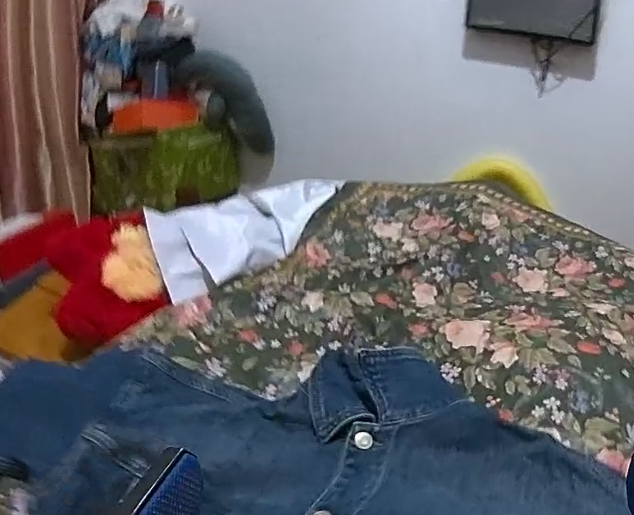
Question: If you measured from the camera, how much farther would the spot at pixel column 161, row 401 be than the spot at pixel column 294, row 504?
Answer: 7.7 centimeters.

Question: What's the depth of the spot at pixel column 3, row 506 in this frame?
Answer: 36.2 centimeters.

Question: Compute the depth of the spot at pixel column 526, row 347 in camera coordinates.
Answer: 50.2 centimeters.

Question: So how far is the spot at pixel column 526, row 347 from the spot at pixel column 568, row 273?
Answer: 31.0 centimeters.

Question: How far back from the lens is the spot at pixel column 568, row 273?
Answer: 74.2 centimeters.

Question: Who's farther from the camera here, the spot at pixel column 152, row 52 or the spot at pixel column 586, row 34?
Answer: The spot at pixel column 152, row 52.

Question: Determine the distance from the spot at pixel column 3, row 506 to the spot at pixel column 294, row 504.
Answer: 28.3 centimeters.

